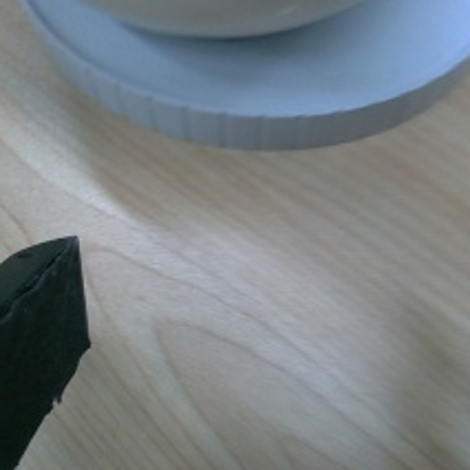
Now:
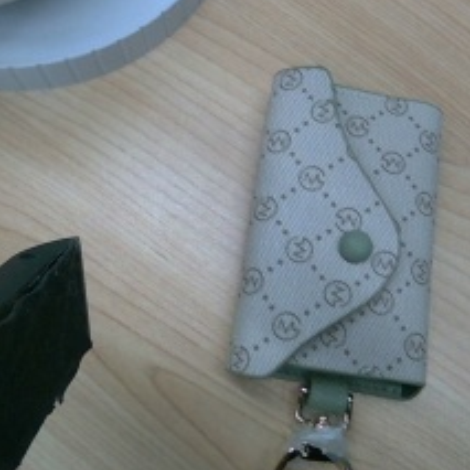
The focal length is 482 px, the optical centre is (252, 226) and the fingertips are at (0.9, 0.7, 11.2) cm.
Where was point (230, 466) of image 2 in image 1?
out of view
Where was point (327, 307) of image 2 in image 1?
out of view
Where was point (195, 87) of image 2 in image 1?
out of view
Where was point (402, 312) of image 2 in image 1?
out of view
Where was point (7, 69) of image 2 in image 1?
[255, 118]
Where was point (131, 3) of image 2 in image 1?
[412, 50]
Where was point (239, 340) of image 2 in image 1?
out of view
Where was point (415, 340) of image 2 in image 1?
out of view
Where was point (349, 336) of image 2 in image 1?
out of view
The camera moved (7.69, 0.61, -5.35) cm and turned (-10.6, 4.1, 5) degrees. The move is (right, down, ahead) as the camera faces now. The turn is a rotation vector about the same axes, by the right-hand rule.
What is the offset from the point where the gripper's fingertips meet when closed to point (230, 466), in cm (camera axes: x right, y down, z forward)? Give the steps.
Match in image 1: out of view, so can't triangulate
Depth ≈ 15.7 cm
Right of the camera = (x - centre x) · depth / focal length = (230 - 252) · 15.7 / 482 = -0.7 cm
Down from the camera = (y - centre y) · depth / focal length = (466 - 226) · 15.7 / 482 = 7.8 cm
From the fingertips = (right, down, depth) - fingertips = (-0.7, 7.8, 15.7) - (0.9, 0.7, 11.2) = (-1.6, 7.1, 4.5) cm
Between the fingers? no
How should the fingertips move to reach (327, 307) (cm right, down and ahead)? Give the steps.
Match in image 1: out of view, so can't triangulate
Depth ≈ 14.5 cm
Right of the camera = (x - centre x) · depth / focal length = (327 - 252) · 14.5 / 482 = 2.3 cm
Down from the camera = (y - centre y) · depth / focal length = (307 - 226) · 14.5 / 482 = 2.4 cm
From the fingertips = (right, down, depth) - fingertips = (2.3, 2.4, 14.5) - (0.9, 0.7, 11.2) = (1.4, 1.7, 3.3) cm
Between the fingers? no
